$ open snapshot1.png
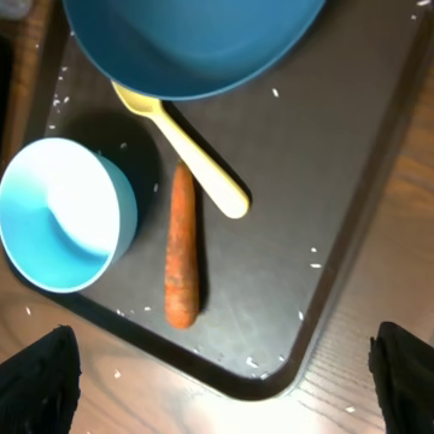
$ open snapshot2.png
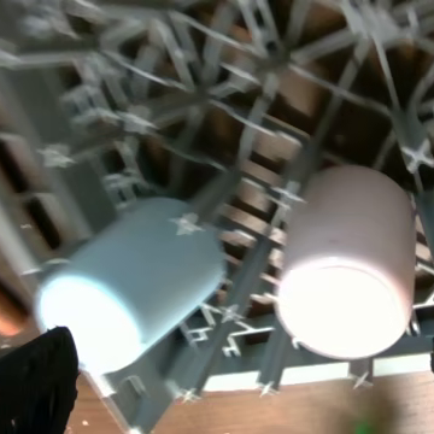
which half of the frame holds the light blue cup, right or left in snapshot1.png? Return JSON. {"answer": "left"}
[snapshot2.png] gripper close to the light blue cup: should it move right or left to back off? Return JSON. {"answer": "right"}
